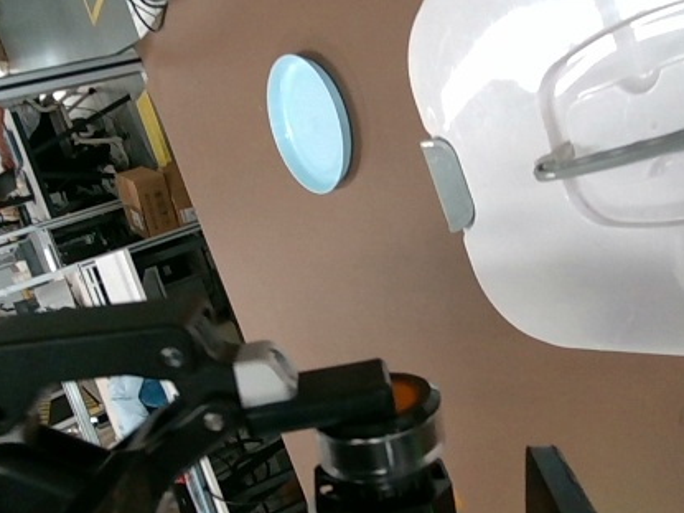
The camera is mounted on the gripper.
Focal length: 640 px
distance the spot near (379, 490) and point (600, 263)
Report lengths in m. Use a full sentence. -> Taking depth into account, the spot near (379, 490) and point (600, 263) are 0.201 m apart.
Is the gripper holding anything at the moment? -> No, I don't see the gripper holding anything.
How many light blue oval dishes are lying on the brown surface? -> There is one light blue oval dish on the brown surface.
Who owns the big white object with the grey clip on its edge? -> I can't tell who owns it from the photo.
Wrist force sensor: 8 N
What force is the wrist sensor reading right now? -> The wrist force sensor reads 8 N.
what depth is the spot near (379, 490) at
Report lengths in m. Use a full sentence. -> The estimated depth of the spot near (379, 490) from the camera is 0.205 m.
